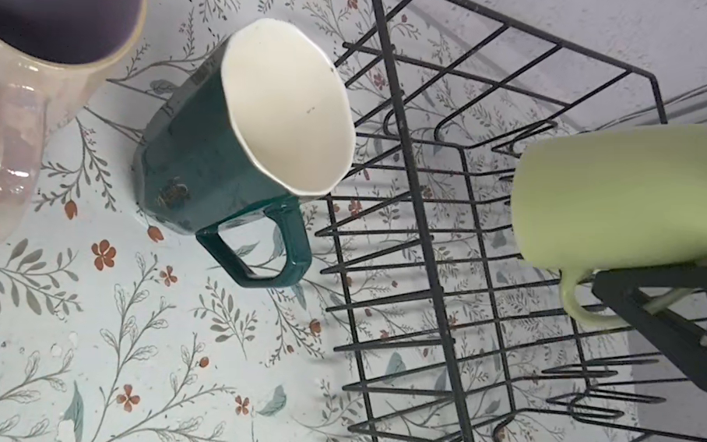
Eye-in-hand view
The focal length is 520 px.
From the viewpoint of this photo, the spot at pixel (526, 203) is 41.2 centimeters away.
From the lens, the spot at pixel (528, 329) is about 63.7 centimeters away.
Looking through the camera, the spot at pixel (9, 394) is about 21.8 centimeters away.
